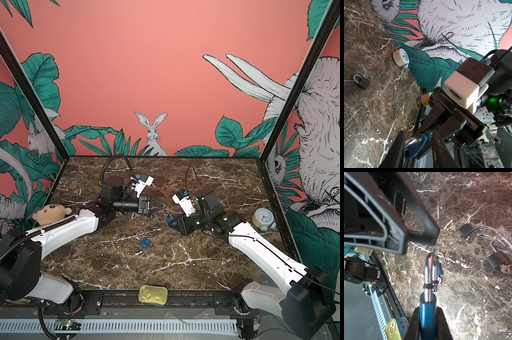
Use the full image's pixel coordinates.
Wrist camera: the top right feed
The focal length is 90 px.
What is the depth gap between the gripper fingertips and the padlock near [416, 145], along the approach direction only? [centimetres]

1.7 centimetres

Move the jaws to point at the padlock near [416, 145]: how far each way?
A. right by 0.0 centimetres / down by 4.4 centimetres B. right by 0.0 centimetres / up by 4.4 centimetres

A

